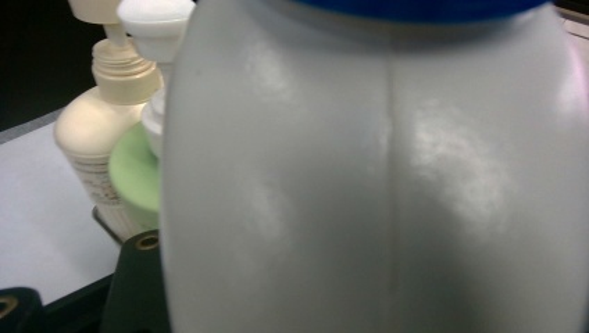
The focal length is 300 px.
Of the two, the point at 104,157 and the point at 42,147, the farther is the point at 42,147.
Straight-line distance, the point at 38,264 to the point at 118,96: 0.228 metres.
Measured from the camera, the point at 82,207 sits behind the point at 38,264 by 0.046 metres.
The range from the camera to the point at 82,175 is 0.189 metres.
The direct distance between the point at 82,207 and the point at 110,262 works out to 0.083 metres.
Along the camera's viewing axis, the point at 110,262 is 0.298 metres out.
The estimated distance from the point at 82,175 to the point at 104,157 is 0.027 metres.
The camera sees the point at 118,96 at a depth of 0.177 metres.
